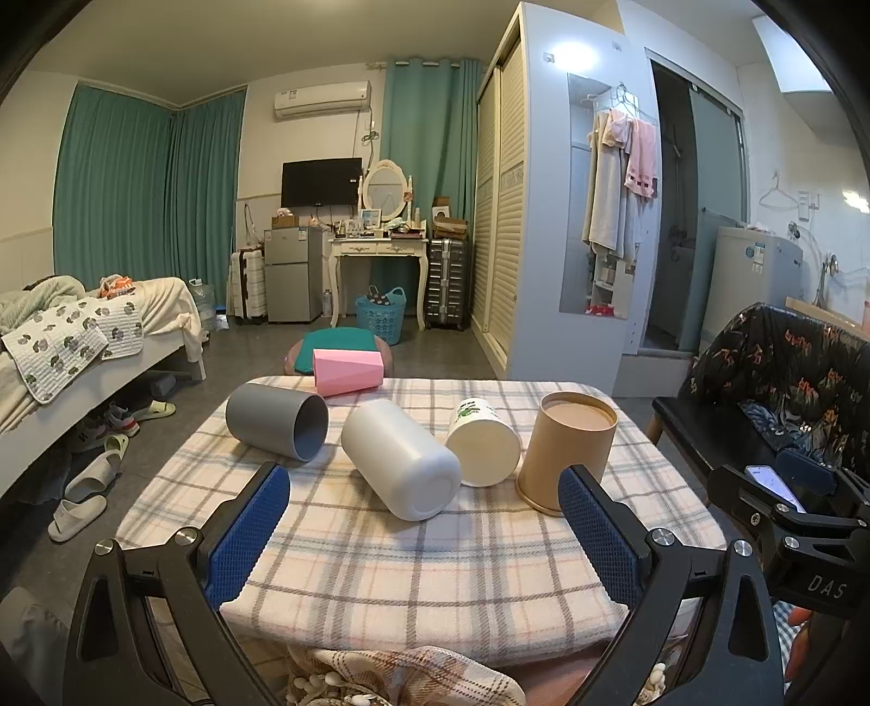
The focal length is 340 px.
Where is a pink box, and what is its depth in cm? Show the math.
Position in the image: (340, 371)
Edge pixels: (314, 373), (383, 366)
Size in pixels = sqrt((383 - 314)**2 + (373 - 366)**2) = 69 px
Physical size ~ 9.8 cm
Depth = focal length * physical size / size in pixels = 340 * 9.8 / 69 = 48.3 cm
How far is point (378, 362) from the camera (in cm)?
47.4
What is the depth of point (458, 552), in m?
0.23
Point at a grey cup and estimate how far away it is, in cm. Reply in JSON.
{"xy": [288, 422], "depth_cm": 29.9}
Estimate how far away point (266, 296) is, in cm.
259.6
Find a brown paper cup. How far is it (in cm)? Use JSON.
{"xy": [575, 427], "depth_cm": 24.1}
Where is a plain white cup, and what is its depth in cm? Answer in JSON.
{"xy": [406, 466], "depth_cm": 24.0}
